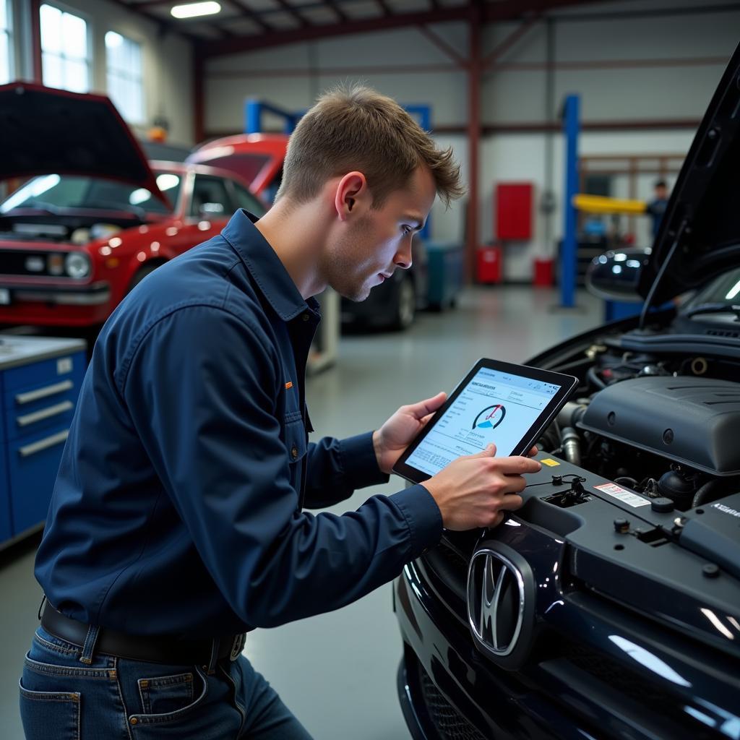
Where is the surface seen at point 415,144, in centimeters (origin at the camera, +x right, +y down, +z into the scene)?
(7, -36, 121)

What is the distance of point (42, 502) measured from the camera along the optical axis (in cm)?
300

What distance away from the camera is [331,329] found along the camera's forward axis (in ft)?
21.1

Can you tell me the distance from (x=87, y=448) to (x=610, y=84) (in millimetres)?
15967

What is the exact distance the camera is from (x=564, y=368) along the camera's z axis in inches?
83.0

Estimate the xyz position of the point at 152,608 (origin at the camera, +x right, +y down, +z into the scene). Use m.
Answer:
(-0.32, 0.34, 1.09)

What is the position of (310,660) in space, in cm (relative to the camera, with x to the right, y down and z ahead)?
(-17, 85, 222)

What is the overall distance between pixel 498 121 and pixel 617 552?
51.6ft

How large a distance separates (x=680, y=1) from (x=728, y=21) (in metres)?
0.99

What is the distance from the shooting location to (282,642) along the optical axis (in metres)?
2.33

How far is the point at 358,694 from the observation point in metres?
2.06

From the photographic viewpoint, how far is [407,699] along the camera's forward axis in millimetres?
1531

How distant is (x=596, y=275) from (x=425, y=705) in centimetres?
167

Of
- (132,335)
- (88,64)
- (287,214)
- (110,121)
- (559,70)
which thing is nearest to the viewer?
(132,335)

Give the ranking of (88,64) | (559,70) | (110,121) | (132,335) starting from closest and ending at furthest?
(132,335) → (110,121) → (88,64) → (559,70)

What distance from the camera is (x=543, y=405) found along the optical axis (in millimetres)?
1297

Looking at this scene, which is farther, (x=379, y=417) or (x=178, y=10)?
(x=178, y=10)

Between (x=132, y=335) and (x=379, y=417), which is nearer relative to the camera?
(x=132, y=335)

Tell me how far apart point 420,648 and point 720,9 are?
53.3 feet

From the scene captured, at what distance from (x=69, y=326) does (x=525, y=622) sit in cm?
422

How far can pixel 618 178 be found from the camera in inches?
598

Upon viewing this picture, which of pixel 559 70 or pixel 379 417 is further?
pixel 559 70

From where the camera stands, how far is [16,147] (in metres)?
3.86
